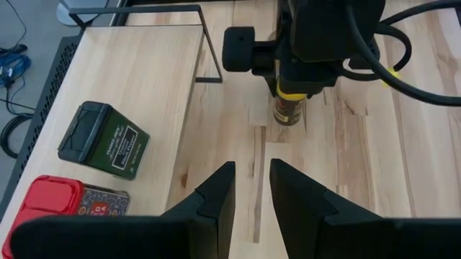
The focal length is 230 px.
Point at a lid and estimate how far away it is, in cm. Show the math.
Position in the image: (88, 119)
Edges: (68, 161), (98, 102)
Apparent size = sqrt((98 - 68)^2 + (161 - 102)^2) = 66 px
Real size: about 5.6 cm
Depth = focal length * real size / apparent size = 230 * 5.6 / 66 = 19.5 cm
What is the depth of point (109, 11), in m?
0.338
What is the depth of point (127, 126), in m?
0.239
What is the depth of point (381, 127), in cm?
40.0
